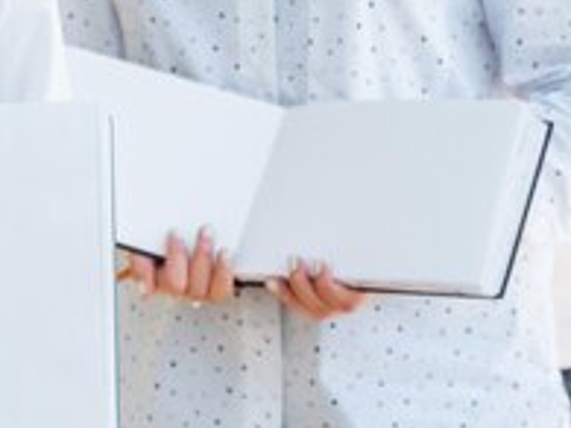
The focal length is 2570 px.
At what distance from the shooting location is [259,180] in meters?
2.78

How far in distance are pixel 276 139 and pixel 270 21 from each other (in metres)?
0.15

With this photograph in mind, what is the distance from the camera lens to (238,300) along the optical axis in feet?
9.46

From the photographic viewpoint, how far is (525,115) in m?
2.64

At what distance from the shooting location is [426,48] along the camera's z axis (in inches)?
112

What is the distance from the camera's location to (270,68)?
2.87 metres

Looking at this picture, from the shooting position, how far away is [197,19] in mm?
2903

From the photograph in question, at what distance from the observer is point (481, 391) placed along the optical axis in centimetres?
285

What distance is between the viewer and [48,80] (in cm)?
224

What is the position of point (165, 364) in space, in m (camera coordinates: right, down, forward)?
(-0.14, 0.17, 2.94)

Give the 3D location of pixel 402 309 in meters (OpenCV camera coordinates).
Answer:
(0.13, 0.11, 2.85)

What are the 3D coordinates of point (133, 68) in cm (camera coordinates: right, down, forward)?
(-16, -16, 277)

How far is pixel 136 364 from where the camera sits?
117 inches
